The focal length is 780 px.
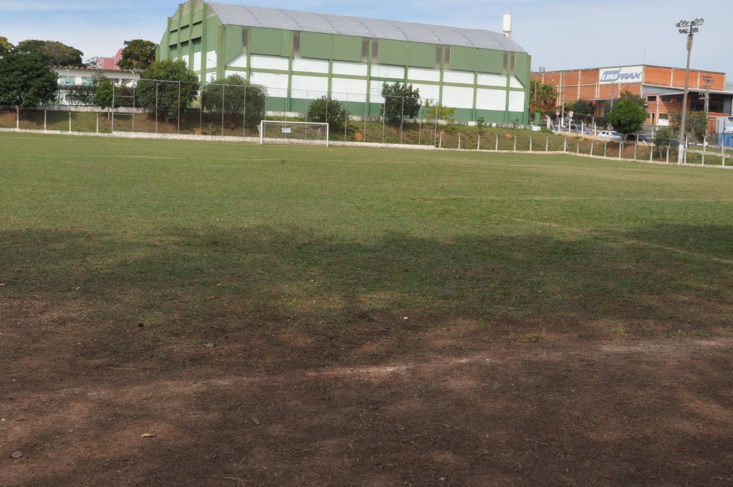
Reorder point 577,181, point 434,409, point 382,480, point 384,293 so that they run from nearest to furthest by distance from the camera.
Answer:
point 382,480 → point 434,409 → point 384,293 → point 577,181

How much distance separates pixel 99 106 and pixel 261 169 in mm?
47511

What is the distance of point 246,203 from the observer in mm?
15423

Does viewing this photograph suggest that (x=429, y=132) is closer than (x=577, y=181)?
No

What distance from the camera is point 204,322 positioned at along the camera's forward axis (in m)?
6.49

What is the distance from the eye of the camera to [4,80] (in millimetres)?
64316

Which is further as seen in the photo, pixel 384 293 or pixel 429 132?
pixel 429 132

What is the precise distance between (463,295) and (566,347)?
6.27 ft

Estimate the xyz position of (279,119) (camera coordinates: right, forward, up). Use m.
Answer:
(-7.61, 68.91, 10.89)

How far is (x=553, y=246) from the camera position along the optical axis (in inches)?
444

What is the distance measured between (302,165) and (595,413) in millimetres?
25981

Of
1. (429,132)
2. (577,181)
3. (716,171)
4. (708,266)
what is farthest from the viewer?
(429,132)

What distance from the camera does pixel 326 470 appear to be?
3822 mm

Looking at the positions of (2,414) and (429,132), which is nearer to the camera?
(2,414)

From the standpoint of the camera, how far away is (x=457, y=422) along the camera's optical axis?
14.7 feet

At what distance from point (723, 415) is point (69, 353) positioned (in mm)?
4325

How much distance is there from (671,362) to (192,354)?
3.49 m

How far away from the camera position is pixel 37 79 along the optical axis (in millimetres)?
64826

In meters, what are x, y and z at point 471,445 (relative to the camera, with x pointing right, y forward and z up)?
(0.56, 4.16, -1.07)

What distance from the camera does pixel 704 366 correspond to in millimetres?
5680

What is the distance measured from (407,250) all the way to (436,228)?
2.45 m

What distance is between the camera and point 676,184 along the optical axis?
27.9 metres

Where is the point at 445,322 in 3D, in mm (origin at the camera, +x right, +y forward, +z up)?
(681, 6787, -678)
